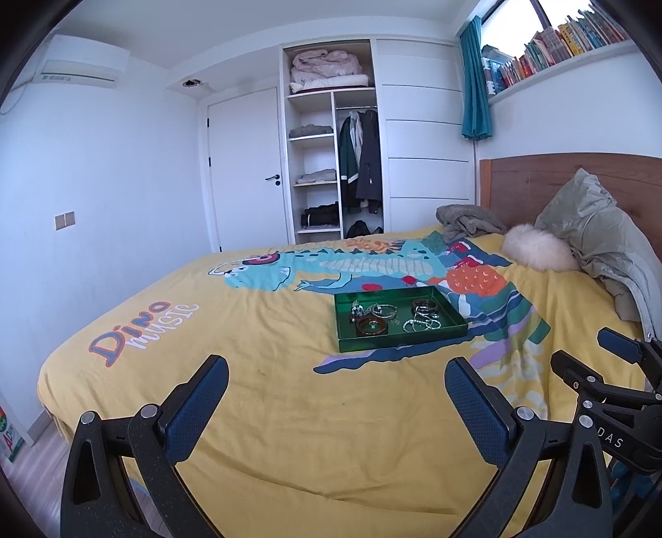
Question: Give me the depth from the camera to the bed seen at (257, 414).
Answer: 37.6 cm

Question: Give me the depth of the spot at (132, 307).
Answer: 77.2 cm

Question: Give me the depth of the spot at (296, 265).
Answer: 107.9 cm

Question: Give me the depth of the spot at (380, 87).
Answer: 145.7 cm

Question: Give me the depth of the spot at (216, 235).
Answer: 261.4 cm

